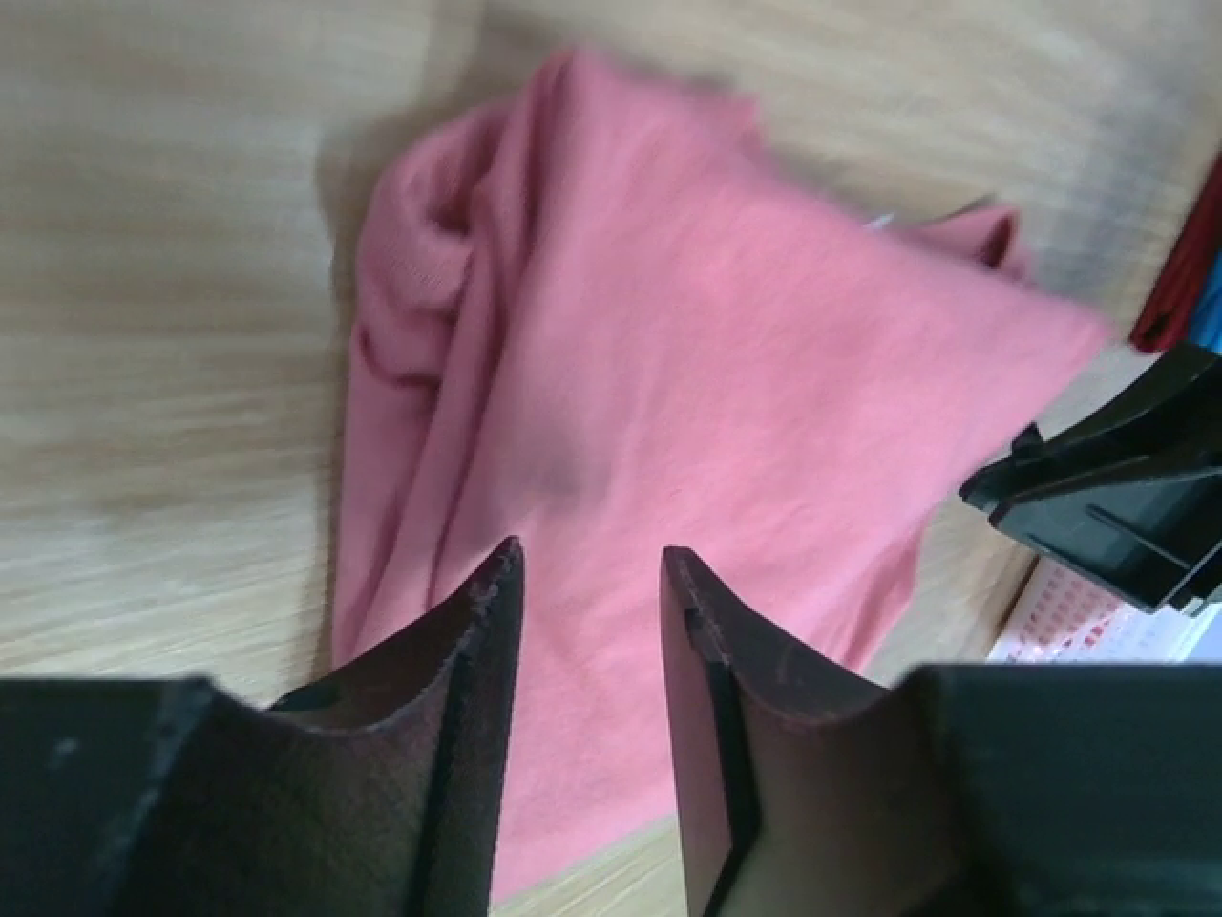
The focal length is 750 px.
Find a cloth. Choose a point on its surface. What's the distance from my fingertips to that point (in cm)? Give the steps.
Where the fingertips would meet: at (595, 554), depth ≈ 14.9 cm
Cloth: at (631, 344), depth ≈ 15.4 cm
Ahead = object depth - fingertip depth = 15.4 - 14.9 = 0.5 cm
Right of the fingertips ≈ 0.7 cm
Down from the fingertips ≈ -4.2 cm
Distance = sqrt(ahead^2 + right^2 + down^2) = sqrt(0.5^2 + 0.7^2 + (-4.2)^2) = 4.3 cm
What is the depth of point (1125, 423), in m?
0.308
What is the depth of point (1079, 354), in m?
0.282
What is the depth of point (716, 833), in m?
0.079
